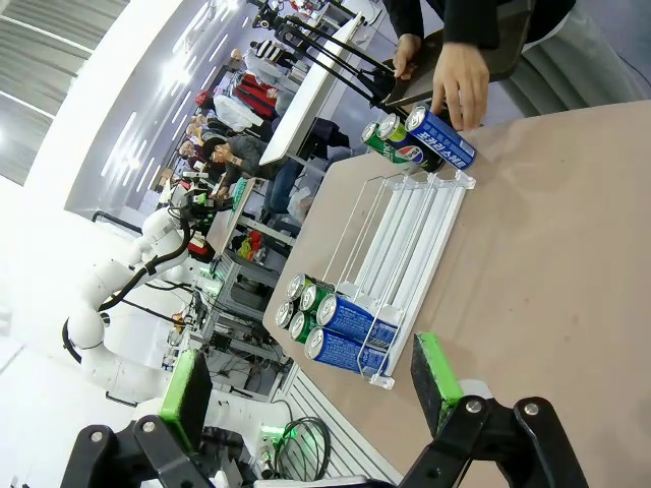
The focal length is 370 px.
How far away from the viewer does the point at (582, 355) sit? approximately 32.3 centimetres
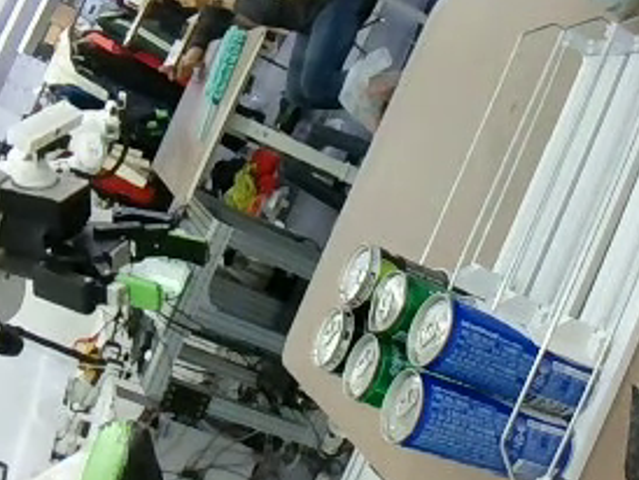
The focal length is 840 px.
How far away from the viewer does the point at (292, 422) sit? approximately 278.4 centimetres
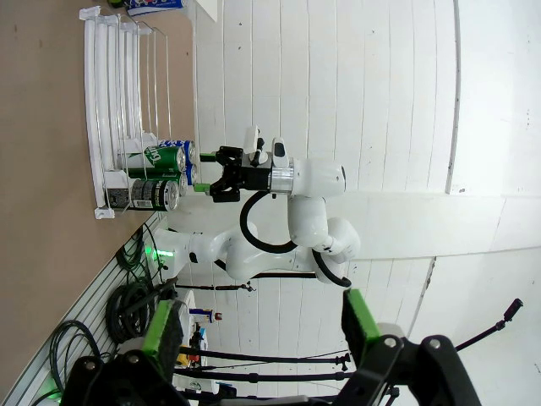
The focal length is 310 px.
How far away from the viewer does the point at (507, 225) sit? approximately 226.4 centimetres
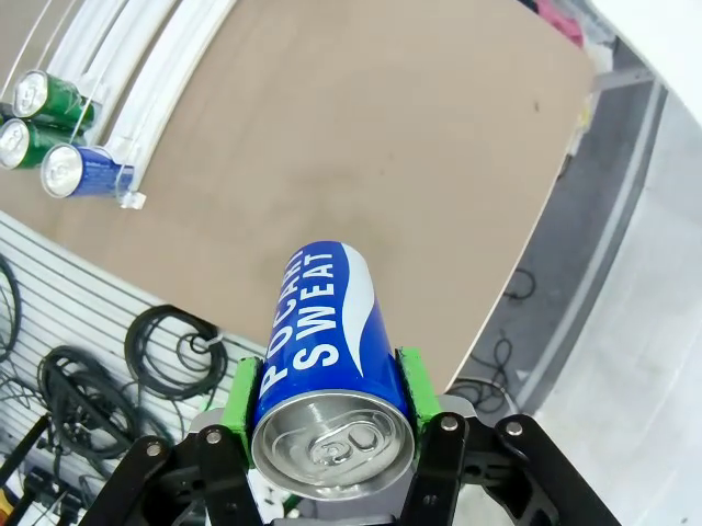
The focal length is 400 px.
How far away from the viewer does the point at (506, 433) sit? approximately 9.5 centimetres
